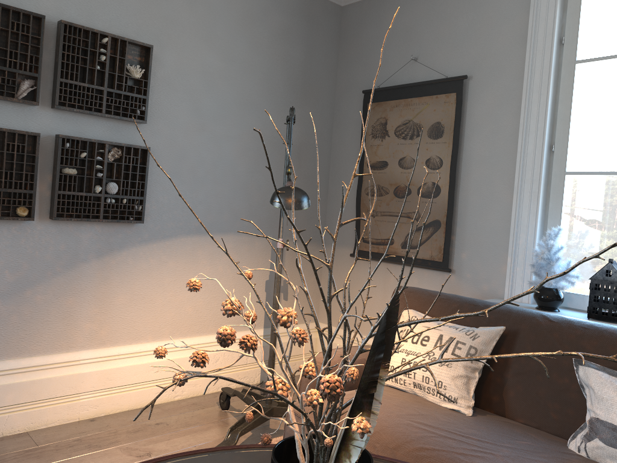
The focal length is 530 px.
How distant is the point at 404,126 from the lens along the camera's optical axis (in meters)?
3.36

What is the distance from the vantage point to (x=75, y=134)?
8.80ft

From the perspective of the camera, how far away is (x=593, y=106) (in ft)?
8.61

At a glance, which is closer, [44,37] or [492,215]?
[44,37]

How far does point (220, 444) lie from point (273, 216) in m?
1.63

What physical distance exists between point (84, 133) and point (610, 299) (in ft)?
8.61

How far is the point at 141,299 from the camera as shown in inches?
118

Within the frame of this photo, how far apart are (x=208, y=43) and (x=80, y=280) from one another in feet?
5.01

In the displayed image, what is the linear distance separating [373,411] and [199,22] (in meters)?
2.80

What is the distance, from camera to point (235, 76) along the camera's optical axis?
329 cm

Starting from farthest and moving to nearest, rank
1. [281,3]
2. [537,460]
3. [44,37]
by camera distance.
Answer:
[281,3] → [44,37] → [537,460]

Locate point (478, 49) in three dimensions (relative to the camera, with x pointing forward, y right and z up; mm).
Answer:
(3043, 969, 1018)

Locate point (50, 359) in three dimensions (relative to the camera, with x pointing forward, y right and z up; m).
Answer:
(2.67, -1.29, -0.66)

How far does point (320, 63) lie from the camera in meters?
3.76

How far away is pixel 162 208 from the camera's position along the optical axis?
3034mm

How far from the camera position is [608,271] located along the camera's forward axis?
250 centimetres

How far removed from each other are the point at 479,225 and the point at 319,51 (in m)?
1.68

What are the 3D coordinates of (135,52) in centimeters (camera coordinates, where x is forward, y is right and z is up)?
(283, -92, 93)

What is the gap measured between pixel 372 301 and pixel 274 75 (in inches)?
64.1

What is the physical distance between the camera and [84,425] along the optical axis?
2713 millimetres

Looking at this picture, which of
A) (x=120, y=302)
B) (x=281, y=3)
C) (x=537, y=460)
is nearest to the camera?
(x=537, y=460)

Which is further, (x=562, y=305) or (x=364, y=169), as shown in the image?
(x=364, y=169)

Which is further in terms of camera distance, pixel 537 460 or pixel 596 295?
pixel 596 295
